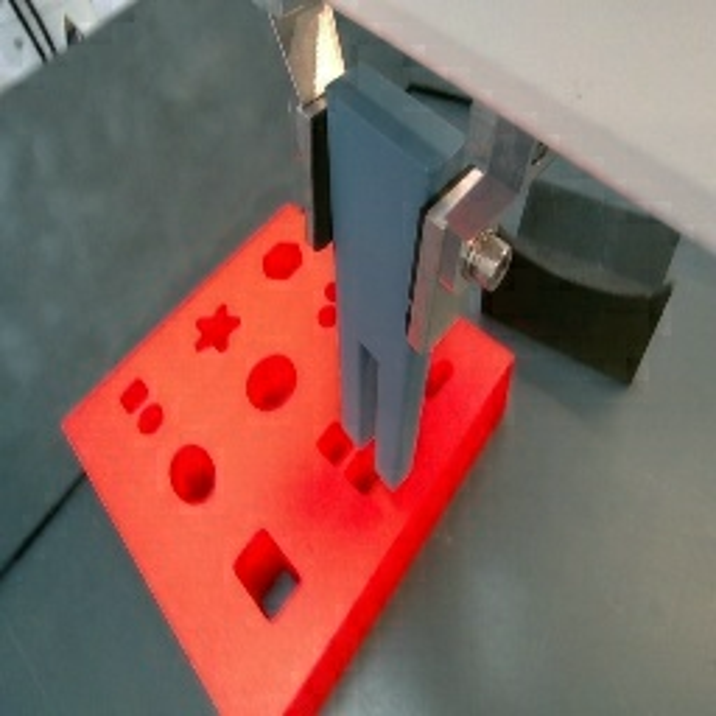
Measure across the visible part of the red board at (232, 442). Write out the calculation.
Actual span ~ 24.1 cm
Endpoints: (118, 367), (409, 560)
Span in the image = sqrt((409 - 118)**2 + (560 - 367)**2) = 349 px
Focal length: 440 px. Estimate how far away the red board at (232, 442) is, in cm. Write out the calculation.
Depth = focal length * actual span / span in the image = 440 * 24.1 / 349 = 30.4 cm
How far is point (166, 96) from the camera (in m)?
0.405
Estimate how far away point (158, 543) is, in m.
0.261
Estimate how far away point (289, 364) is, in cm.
31.9
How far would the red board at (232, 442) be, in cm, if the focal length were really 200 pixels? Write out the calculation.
Depth = focal length * actual span / span in the image = 200 * 24.1 / 349 = 13.8 cm
